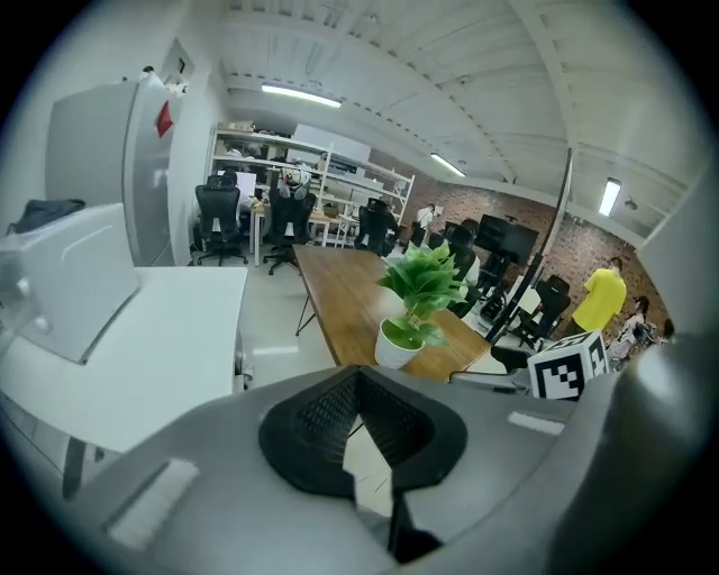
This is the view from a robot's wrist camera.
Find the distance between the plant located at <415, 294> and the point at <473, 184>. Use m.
6.06
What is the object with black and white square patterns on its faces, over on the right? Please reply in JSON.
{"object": "cube with black and white fiducial markers"}
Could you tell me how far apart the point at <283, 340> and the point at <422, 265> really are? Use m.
1.37
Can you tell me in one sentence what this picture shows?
A fisheye view past a gripper shows a busy office or workshop with tables, a leafy plant, black chairs, shelving, and a few people in the background.
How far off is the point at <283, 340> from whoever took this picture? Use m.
1.32
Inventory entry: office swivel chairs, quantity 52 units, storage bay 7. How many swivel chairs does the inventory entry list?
The entry lists 52 units.
